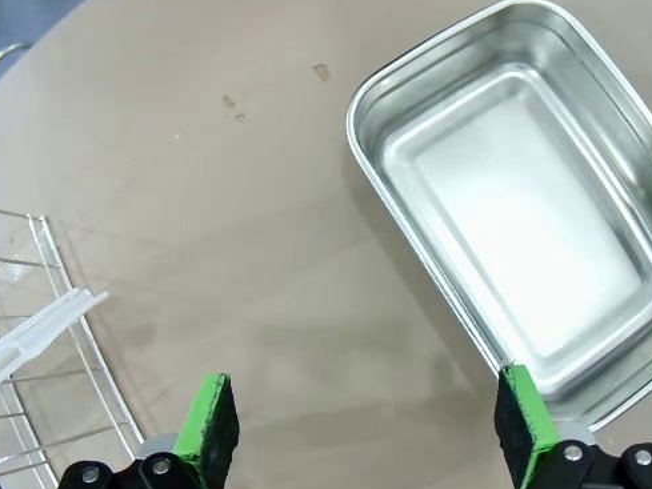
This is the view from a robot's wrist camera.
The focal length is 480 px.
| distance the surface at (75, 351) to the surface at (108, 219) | 8.9 cm |
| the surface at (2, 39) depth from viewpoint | 152.1 cm |
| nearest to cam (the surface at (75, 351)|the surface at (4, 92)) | The surface at (75, 351) |
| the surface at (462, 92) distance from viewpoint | 25.1 cm |
